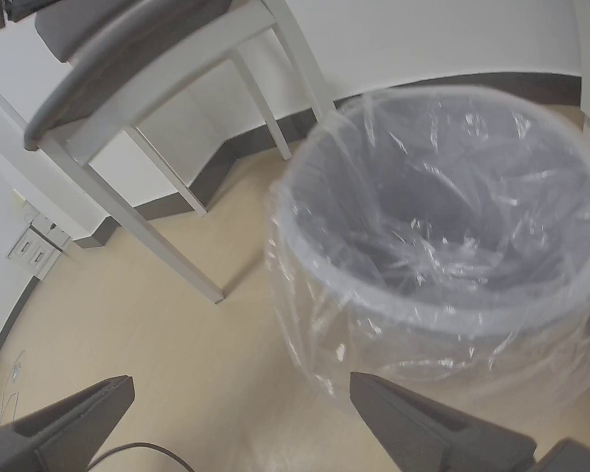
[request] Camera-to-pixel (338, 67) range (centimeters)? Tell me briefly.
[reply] About 60.4 cm from the camera.
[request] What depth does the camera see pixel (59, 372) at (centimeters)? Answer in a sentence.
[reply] It's 49.2 cm away.
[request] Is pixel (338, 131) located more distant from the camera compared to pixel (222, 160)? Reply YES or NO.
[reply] NO
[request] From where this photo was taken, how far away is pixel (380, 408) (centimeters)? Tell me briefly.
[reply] 7.4 cm.
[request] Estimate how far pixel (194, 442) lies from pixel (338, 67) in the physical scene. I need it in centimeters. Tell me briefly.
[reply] roughly 91.5 cm
